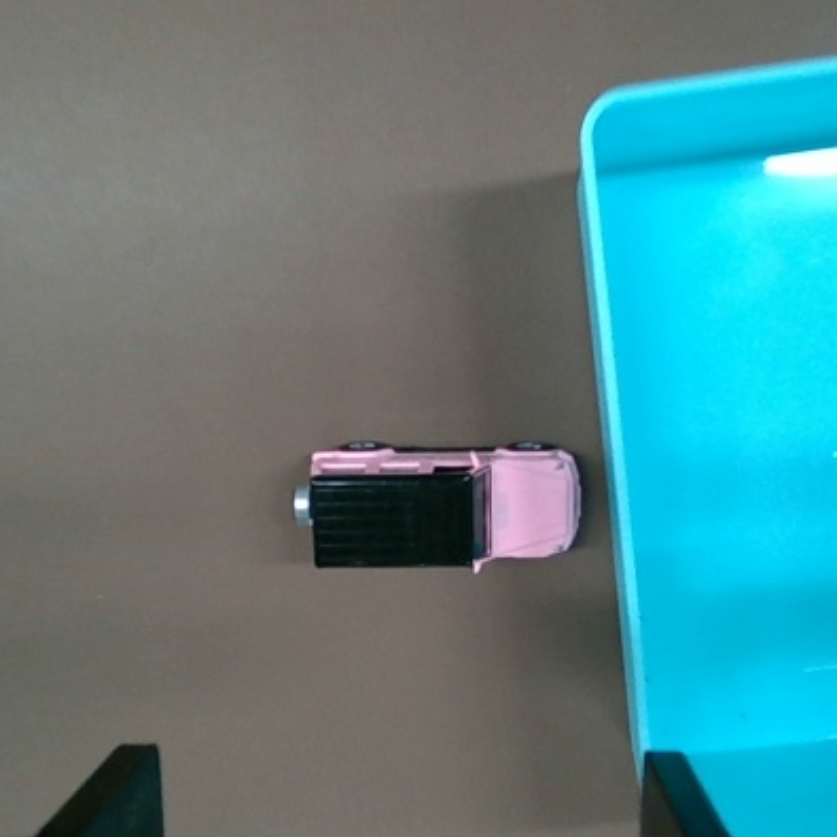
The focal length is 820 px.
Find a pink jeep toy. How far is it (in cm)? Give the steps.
Location: (380, 505)
Opposite edges: (437, 450), (437, 564)
Apparent size = 564 - 450 = 114 px
Real size ≈ 5.1 cm
Distance = focal length * real size / apparent size = 820 * 5.1 / 114 = 36.7 cm
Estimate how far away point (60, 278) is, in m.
0.382
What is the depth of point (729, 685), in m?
0.420
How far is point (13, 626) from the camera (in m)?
0.416
